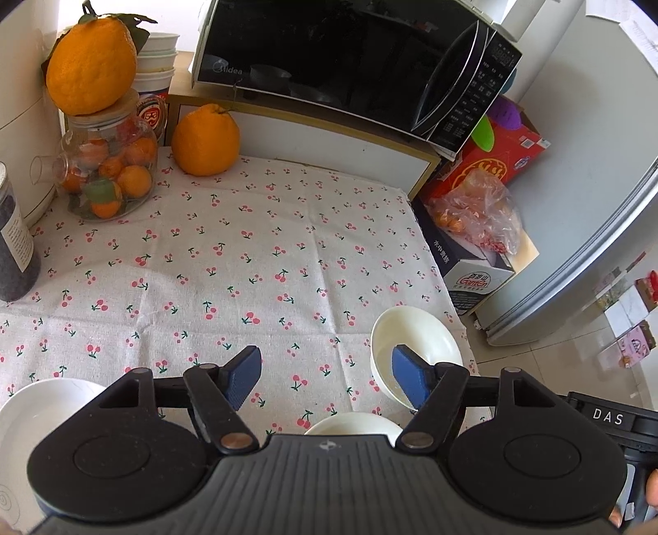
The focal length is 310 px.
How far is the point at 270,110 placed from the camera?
1.190ft

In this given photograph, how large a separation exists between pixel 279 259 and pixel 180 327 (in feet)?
0.40

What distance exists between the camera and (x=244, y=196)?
341 mm

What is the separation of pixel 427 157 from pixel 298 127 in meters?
0.23

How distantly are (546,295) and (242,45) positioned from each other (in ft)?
2.46

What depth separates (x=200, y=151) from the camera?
0.30 m

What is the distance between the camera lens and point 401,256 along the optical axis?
38.7 centimetres

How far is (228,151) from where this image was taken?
318 millimetres

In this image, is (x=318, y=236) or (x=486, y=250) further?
(x=486, y=250)

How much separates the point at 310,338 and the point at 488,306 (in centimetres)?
65.4

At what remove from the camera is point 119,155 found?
0.735 feet

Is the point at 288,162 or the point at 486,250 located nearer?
the point at 288,162

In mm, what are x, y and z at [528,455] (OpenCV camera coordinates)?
(43, 37, 46)

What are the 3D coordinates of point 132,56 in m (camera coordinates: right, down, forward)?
(-0.154, -0.177, 0.158)

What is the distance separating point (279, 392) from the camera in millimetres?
227

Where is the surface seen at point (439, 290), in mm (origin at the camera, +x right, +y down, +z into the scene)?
(142, 13, 370)

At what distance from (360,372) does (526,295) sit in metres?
0.59

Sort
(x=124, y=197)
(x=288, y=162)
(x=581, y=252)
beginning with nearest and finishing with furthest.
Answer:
(x=124, y=197), (x=288, y=162), (x=581, y=252)

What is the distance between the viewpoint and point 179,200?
0.967ft

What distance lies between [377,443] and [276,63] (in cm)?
35.9

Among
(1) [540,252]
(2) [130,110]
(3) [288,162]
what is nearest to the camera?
(2) [130,110]

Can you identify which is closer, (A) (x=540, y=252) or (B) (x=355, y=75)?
(B) (x=355, y=75)

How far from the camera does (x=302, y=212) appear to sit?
36.2 centimetres
